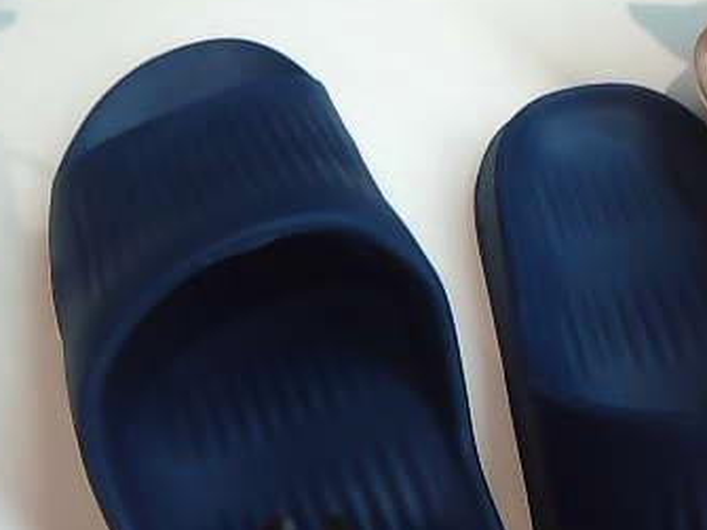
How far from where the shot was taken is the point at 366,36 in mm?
390

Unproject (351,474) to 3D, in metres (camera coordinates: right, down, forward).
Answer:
(0.000, 0.058, 0.274)

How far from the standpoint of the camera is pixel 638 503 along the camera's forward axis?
23.1 centimetres

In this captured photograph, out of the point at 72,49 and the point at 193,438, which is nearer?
the point at 193,438

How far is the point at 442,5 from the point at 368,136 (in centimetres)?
7.7

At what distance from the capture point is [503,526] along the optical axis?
0.263 metres

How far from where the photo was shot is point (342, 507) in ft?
0.887

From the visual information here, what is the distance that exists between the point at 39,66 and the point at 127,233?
152mm

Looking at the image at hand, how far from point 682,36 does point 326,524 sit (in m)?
0.245

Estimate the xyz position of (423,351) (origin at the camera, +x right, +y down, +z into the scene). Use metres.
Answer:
(0.020, 0.025, 0.282)

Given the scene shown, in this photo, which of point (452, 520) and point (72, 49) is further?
point (72, 49)

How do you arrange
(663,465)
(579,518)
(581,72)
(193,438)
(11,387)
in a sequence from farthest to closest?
(581,72) → (11,387) → (193,438) → (579,518) → (663,465)

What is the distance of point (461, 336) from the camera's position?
318 millimetres

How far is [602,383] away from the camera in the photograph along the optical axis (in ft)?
0.935

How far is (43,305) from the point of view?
33.0 centimetres

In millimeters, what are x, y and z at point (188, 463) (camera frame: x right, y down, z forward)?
(-46, 55, 280)

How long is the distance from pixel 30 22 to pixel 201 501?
0.750 feet

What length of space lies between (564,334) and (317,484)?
85 millimetres

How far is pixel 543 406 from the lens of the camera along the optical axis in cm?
25.9

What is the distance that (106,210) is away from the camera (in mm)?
282

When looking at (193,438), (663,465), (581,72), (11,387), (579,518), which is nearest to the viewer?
(663,465)

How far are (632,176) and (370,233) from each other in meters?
0.110

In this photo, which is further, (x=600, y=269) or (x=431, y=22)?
(x=431, y=22)
